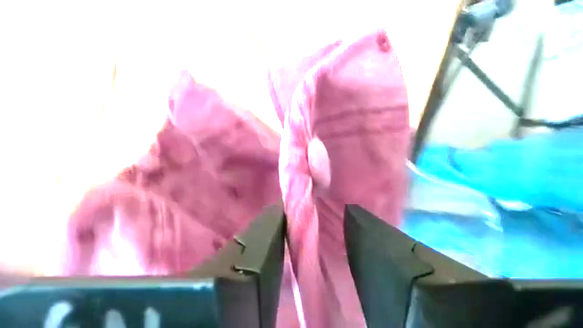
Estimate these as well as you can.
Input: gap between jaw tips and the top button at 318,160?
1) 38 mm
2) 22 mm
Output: 2
